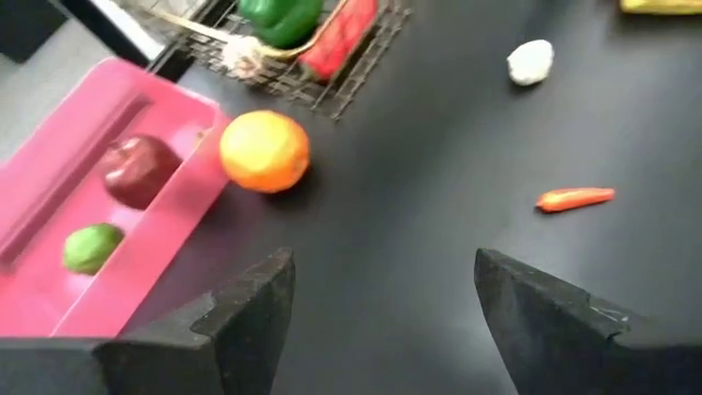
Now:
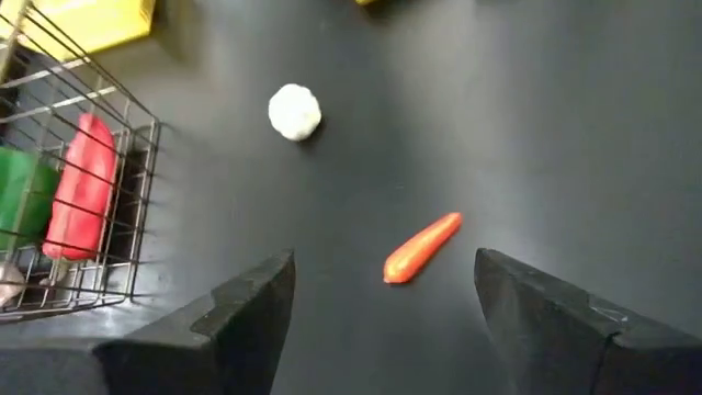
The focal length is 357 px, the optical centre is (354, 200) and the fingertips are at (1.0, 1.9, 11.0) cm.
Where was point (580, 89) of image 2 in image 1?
out of view
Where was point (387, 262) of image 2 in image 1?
[546, 193]
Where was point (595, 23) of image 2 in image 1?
out of view
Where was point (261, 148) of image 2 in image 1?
[483, 75]
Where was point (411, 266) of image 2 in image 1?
[560, 205]
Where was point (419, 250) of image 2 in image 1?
[573, 198]
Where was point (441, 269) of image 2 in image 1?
[576, 219]
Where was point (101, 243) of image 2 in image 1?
[335, 74]
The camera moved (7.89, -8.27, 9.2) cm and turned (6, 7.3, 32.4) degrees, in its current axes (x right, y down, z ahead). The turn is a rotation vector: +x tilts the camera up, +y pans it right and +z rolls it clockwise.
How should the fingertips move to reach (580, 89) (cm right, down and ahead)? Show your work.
Match in image 1: out of view, so can't triangulate
Depth ≈ 21.4 cm
Right of the camera ≈ 13.8 cm
Down from the camera ≈ -6.8 cm
From the fingertips = (right, down, depth) - fingertips = (13.8, -6.8, 21.4) - (1.0, 1.9, 11.0) = (12.8, -8.7, 10.4) cm
Would the fingertips close on that exact spot? no
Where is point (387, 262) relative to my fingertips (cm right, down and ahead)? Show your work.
Match in image 1: (546, 193)
Lens distortion: small
With the camera's turn undone = (546, 193) rotated by (-6, -7.3, -32.4) degrees = (470, 145)
Shift in y = 145 - 262 = -117 px
Pixels from centre = 145 - 200 = -55 px
Depth = (focal length * move down - pixels from centre * move ahead) / shift = (357 * (-8.27) - (-55) * 9.2) / (-117) = (-2952.39 - (-506)) / (-117) = -2446.39 / (-117) = 20.9 cm
Right of the camera = (x - centre x) * depth / focal length = (387 - 354) * 20.9 / 357 = 1.9 cm
Down from the camera = (y - centre y) * depth / focal length = (262 - 200) * 20.9 / 357 = 3.6 cm
From the fingertips = (right, down, depth) - fingertips = (1.9, 3.6, 20.9) - (1.0, 1.9, 11.0) = (0.9, 1.7, 9.9) cm
Would the fingertips close on that exact spot? no
